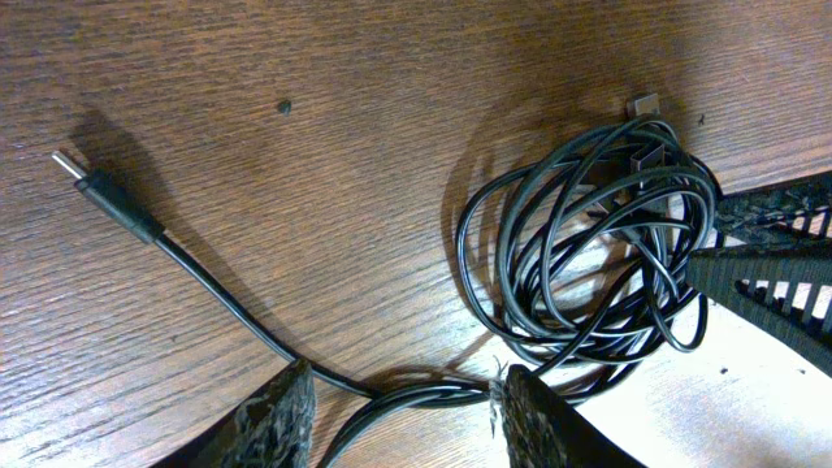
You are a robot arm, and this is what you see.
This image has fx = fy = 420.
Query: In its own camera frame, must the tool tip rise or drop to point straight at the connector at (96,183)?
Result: up
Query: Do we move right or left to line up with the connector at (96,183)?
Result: left
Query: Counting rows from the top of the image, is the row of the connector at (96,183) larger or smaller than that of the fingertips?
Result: smaller
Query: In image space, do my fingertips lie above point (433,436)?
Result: yes
